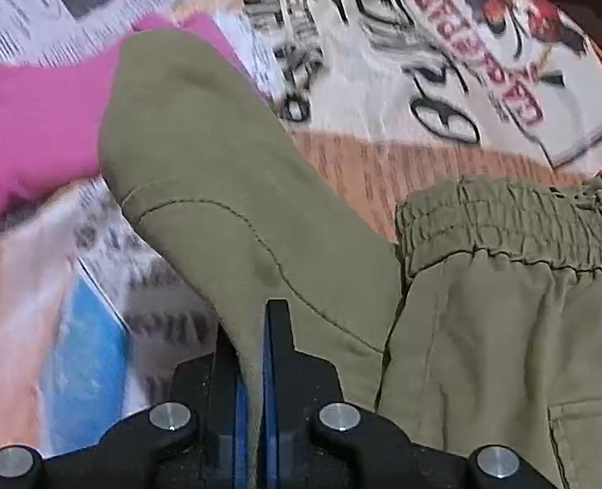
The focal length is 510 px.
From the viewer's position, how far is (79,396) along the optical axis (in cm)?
21.8

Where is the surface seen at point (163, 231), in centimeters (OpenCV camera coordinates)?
(-3.1, -0.3, 11.1)

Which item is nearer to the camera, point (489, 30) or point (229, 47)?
point (229, 47)

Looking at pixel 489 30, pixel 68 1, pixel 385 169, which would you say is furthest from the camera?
pixel 489 30

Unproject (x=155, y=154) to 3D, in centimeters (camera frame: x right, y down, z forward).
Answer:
(-3.7, -2.3, 12.5)

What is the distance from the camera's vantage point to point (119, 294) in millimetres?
256

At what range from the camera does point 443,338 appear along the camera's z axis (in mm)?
161

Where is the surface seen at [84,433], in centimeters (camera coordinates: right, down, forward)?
(-9.6, 8.9, 20.7)

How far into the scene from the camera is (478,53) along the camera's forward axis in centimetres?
49.0

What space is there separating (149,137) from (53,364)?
6.27 inches

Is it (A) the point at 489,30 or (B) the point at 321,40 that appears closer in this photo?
(B) the point at 321,40

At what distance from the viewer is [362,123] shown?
1.243 ft

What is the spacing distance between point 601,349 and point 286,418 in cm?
14.4

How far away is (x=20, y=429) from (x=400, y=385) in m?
0.185

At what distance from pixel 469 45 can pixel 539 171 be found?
0.567 feet

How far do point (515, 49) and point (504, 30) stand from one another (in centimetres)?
2.6

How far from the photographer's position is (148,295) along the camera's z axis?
0.254 meters

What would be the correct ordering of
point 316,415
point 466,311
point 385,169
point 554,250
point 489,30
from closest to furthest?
point 316,415 → point 466,311 → point 554,250 → point 385,169 → point 489,30

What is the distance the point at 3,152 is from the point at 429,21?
442 millimetres

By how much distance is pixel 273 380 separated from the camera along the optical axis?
0.087 m

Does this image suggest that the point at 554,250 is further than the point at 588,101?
No

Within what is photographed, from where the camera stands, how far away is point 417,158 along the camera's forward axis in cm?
37.6

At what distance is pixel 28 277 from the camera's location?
253mm
